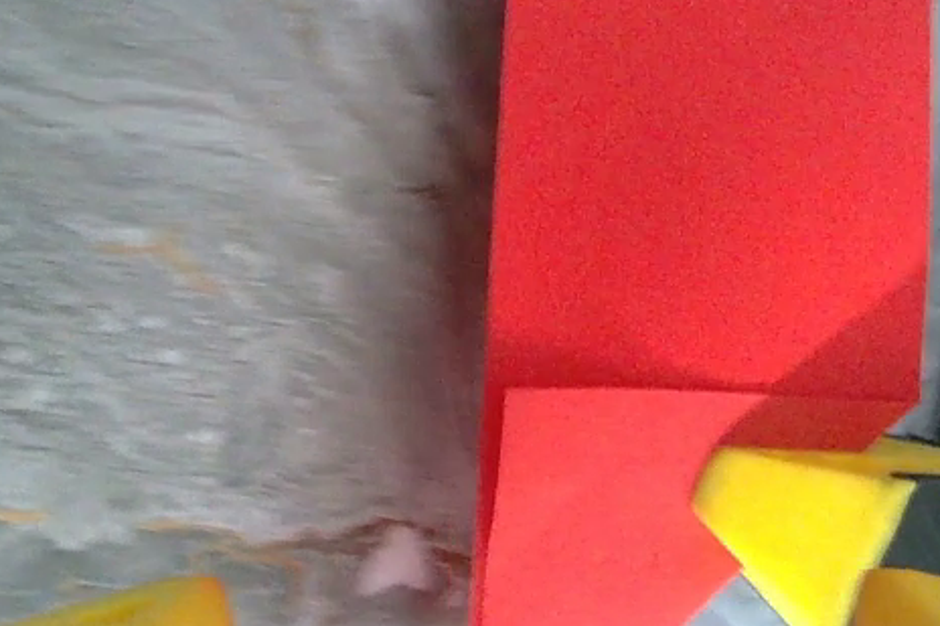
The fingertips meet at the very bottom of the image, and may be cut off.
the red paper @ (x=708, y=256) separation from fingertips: 3.8 in.
